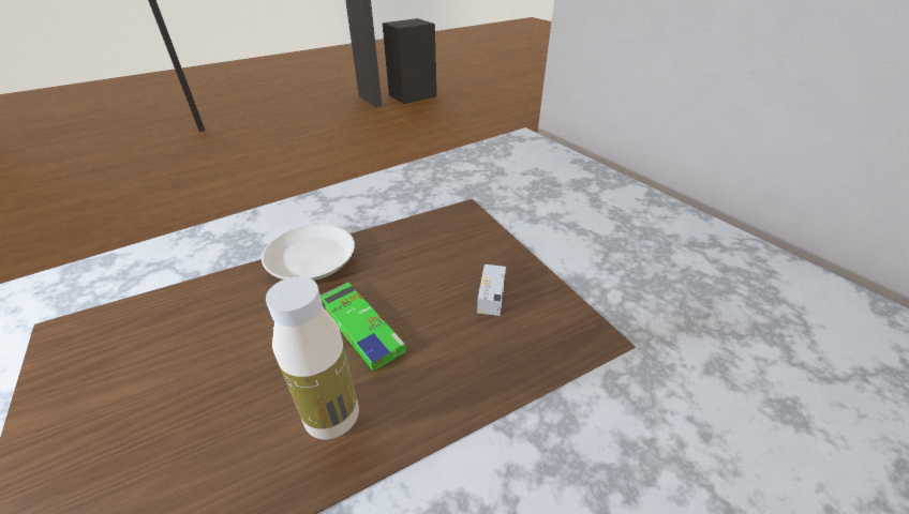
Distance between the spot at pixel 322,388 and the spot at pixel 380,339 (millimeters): 99 millimetres
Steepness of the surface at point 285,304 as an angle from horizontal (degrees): 0 degrees
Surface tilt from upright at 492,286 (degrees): 90 degrees
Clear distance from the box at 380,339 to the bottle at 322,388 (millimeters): 26 millimetres
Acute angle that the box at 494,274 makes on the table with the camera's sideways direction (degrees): 80 degrees
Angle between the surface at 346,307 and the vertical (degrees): 90 degrees
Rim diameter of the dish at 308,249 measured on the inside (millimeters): 96 millimetres
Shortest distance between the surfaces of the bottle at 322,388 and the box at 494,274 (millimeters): 140 millimetres
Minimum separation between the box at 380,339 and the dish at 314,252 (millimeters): 22 millimetres
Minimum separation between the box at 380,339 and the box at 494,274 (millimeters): 82 millimetres
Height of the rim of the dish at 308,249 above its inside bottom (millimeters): 12 millimetres
